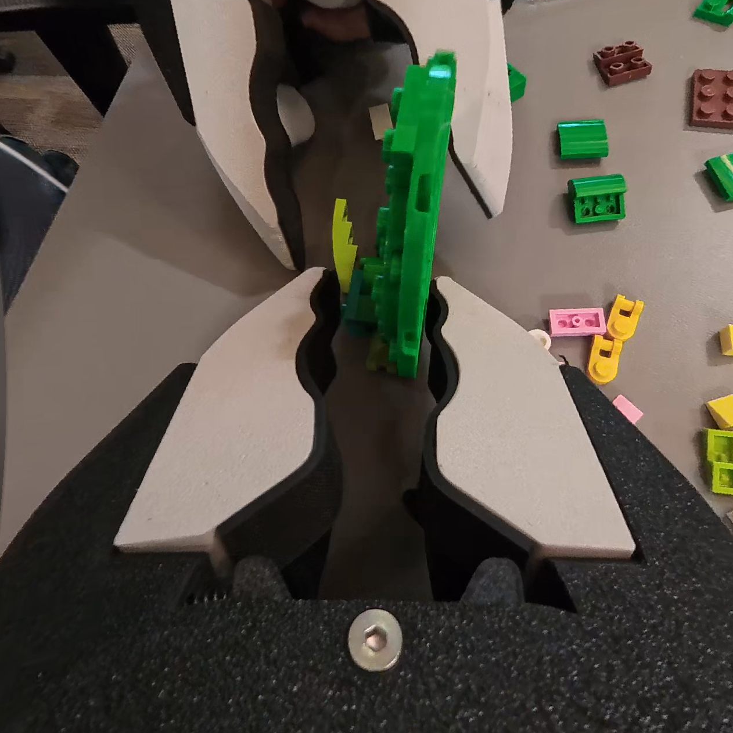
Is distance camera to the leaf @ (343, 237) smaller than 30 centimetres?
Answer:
yep
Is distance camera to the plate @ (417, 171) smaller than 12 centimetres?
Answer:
yep
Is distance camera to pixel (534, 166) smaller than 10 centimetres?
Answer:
nope
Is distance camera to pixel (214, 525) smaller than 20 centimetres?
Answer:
yep
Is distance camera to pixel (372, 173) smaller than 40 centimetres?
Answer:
yep
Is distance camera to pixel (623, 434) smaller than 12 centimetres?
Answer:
yep
